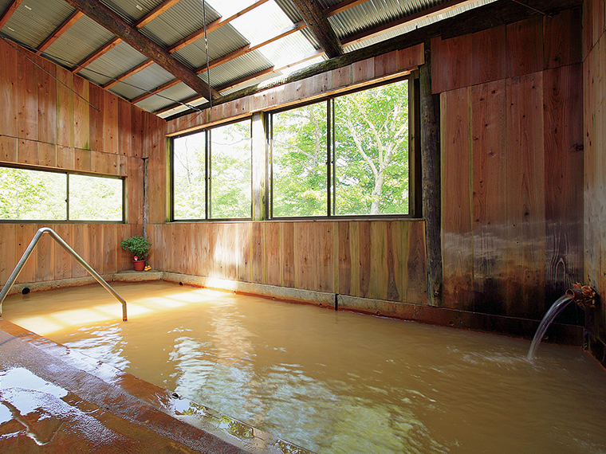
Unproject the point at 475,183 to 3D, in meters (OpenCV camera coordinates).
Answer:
(1.61, -0.41, 2.78)

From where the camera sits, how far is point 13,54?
4457 mm

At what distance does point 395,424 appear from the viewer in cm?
142

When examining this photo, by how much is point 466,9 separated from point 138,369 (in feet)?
15.5

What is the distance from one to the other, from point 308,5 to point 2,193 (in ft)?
16.6

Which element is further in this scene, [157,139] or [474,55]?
[157,139]

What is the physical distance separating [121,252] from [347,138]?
15.4 feet

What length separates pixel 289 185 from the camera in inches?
180

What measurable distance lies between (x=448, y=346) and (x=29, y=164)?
614cm

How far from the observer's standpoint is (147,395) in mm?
1172

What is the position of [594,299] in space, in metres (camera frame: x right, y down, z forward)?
(2.05, 0.51, 2.09)

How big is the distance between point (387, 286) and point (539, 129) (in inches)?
77.2

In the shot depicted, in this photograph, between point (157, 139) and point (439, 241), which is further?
point (157, 139)

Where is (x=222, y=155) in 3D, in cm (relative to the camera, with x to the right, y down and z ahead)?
(-140, -125, 520)

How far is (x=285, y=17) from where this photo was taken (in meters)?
3.62

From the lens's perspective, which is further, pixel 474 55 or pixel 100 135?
pixel 100 135

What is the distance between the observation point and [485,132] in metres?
2.74

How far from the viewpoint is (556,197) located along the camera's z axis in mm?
2453

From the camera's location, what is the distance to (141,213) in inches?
236

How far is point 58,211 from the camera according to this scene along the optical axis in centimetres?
495

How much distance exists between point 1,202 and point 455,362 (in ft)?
20.2

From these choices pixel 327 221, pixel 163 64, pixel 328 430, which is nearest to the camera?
pixel 328 430

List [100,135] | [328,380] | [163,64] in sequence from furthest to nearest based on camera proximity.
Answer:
[100,135]
[163,64]
[328,380]
